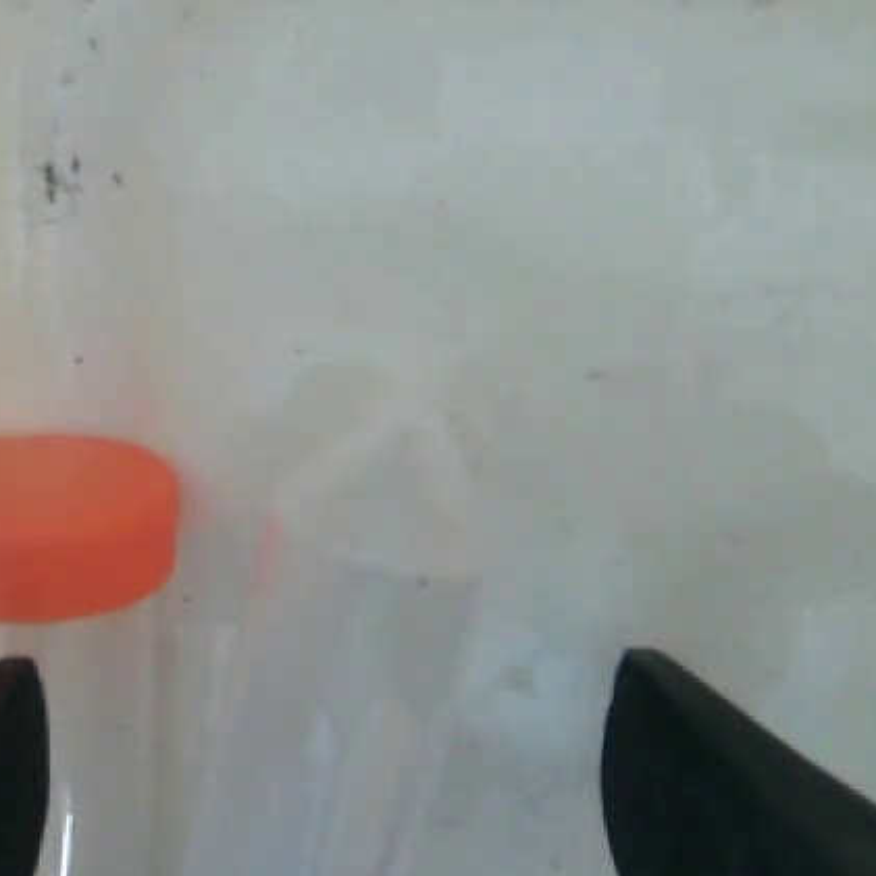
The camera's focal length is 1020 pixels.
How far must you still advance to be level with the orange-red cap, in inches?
0.3
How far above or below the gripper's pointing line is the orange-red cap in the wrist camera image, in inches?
up by 0.9
